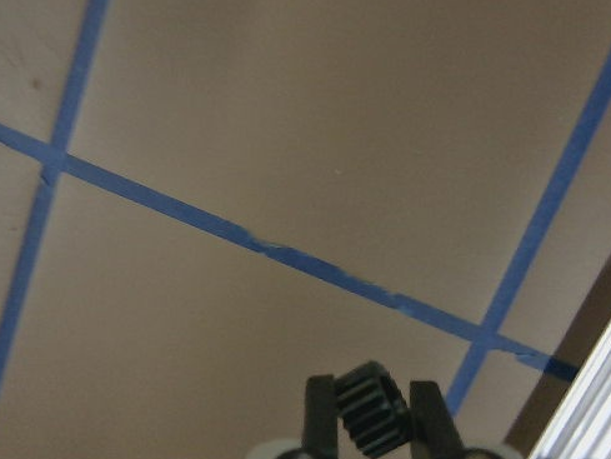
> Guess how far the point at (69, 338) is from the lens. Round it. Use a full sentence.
From where the picture was taken, the point at (69, 338) is about 33 cm away.
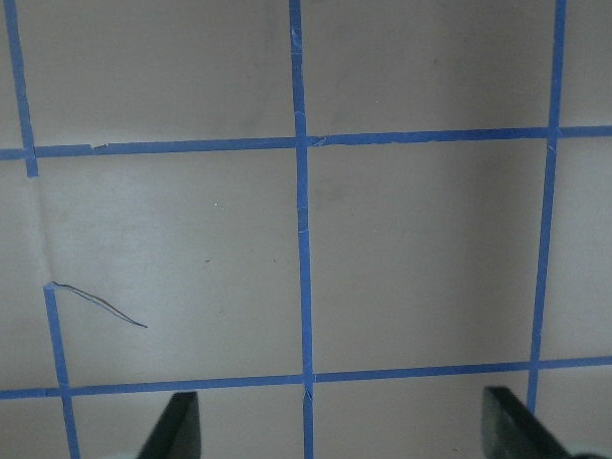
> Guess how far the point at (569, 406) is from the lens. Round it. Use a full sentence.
From where the picture was taken, the point at (569, 406) is about 50 cm away.
